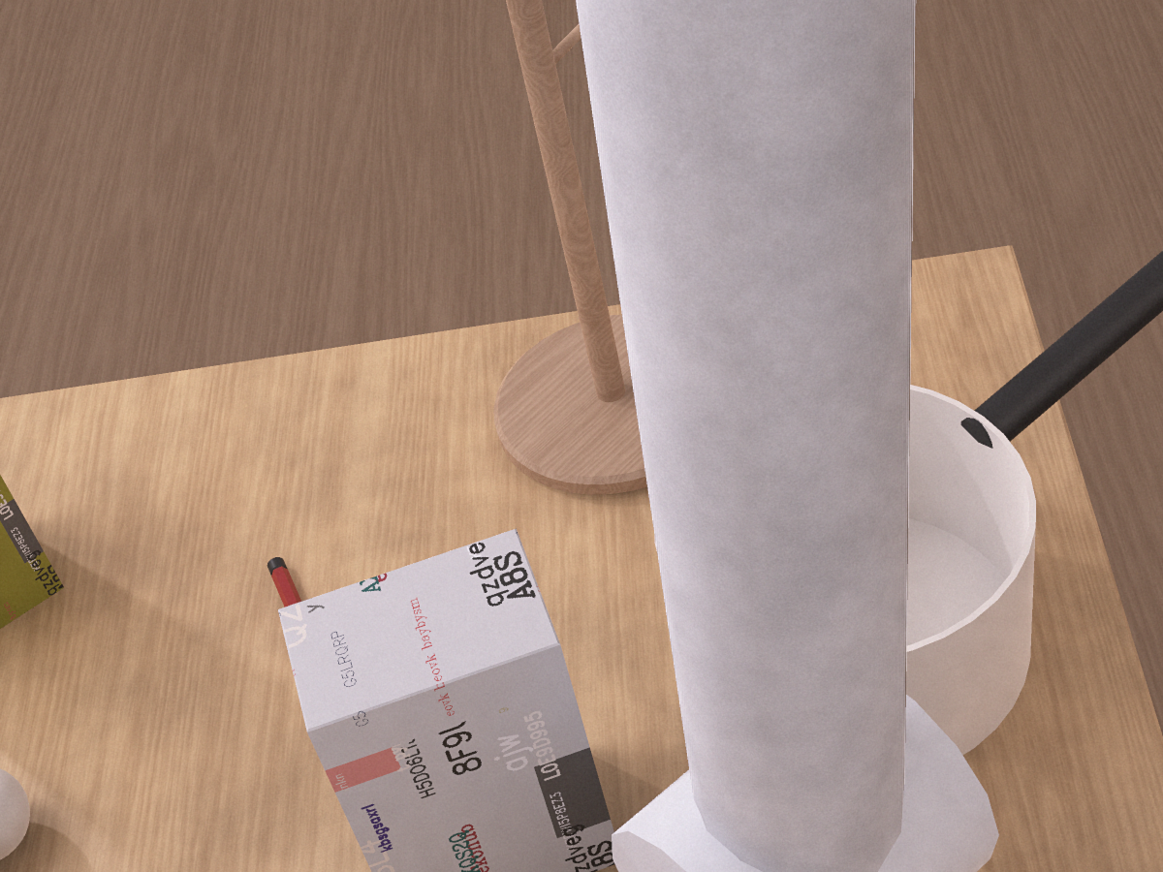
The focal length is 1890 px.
> Tell me the distance from the viewpoint to point [544, 665]. (in millimeters)
Somewhere near 744 mm.
> Give me the depth of the box at [451, 717]. (in millimeters)
The depth is 748 mm.
> How far is the box at [451, 717] located from point [535, 765] (millimeters)?
Somewhere around 55 mm.
